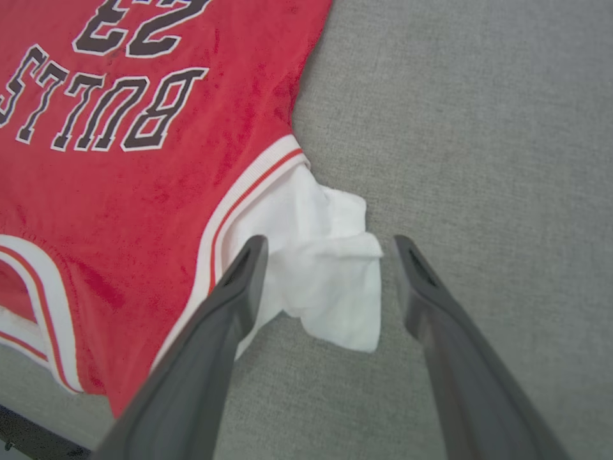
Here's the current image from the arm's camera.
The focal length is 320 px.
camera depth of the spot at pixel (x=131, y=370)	6.3 inches
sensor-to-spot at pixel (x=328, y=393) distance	6.0 inches
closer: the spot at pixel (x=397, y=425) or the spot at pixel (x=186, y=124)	The spot at pixel (x=397, y=425)
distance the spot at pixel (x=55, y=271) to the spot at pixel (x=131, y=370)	3.0 inches
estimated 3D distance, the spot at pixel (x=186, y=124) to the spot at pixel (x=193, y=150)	0.8 inches
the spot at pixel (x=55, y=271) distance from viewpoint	7.2 inches
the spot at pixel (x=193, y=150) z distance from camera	7.5 inches
